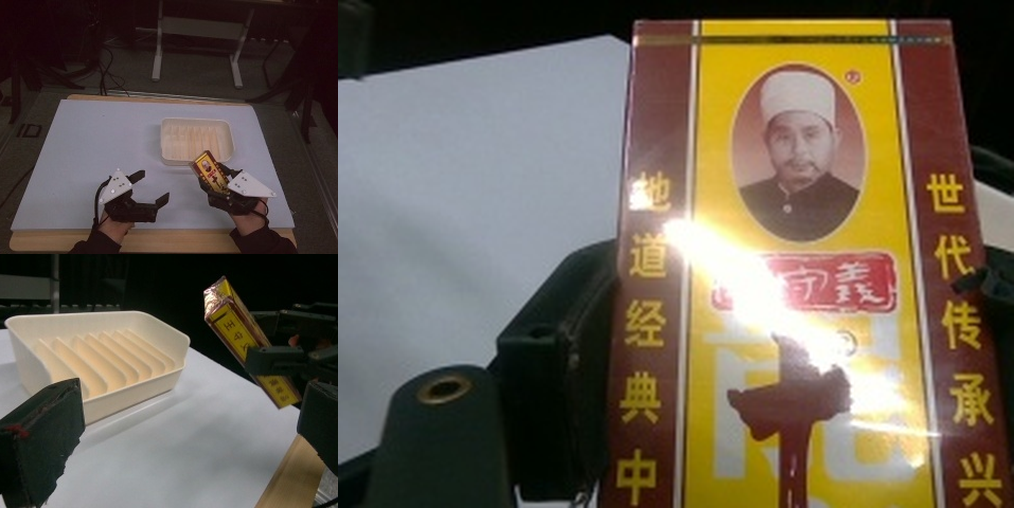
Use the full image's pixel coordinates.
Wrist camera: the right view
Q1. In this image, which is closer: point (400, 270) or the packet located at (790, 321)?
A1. The closer one is the packet located at (790, 321).

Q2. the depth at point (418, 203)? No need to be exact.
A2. Maybe 39 cm.

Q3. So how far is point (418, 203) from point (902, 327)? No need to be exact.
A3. It's about 38 cm.

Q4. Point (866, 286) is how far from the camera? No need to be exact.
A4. Estimated at 7 cm.

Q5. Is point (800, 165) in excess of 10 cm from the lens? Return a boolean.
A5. False

